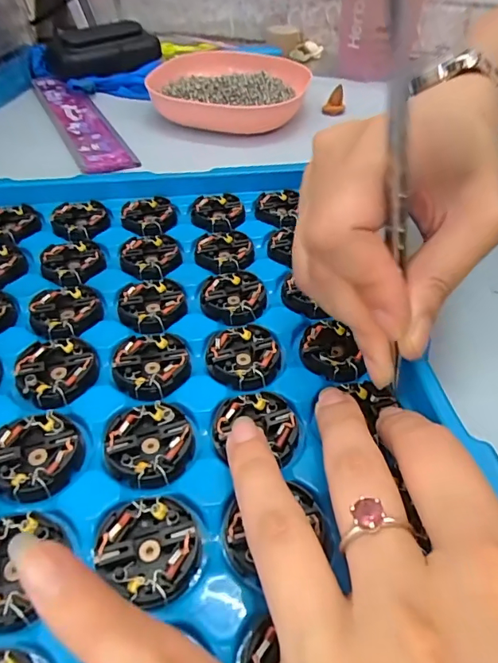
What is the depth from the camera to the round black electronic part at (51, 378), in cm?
19.5
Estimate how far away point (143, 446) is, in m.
0.169
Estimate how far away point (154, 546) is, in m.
0.143
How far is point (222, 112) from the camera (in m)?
0.408
